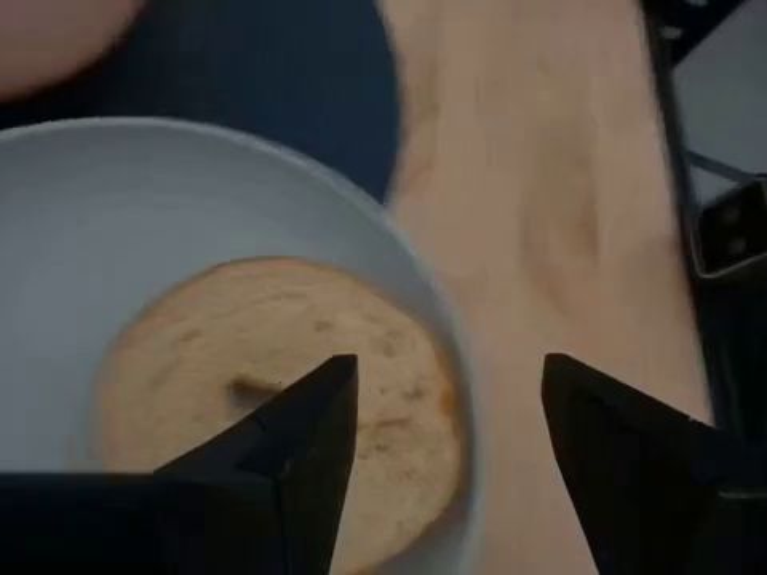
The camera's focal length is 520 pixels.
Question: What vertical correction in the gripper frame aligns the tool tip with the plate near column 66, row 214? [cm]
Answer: Up by 2.1 cm

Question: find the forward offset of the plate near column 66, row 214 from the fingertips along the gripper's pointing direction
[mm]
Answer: Around 74 mm

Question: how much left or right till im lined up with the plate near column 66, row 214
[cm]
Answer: Left by 12.7 cm

